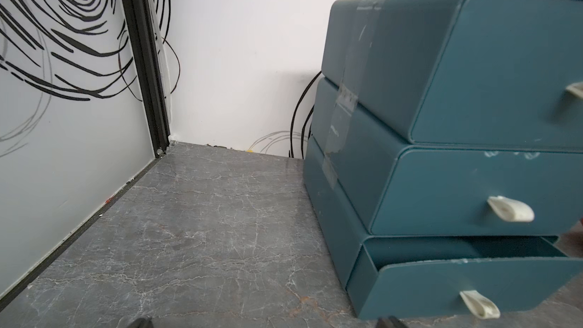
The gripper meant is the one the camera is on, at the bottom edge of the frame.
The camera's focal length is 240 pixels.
**Please tell me the depth of the pale loop handle at pixel (483, 309) as seen from the camera. Give it in inches. Roughly is fine.**
7 inches

**What left-right shift would put the TCP in line with the pale loop handle at pixel (483, 309)? Give it in inches. Roughly is fine.**
7 inches right

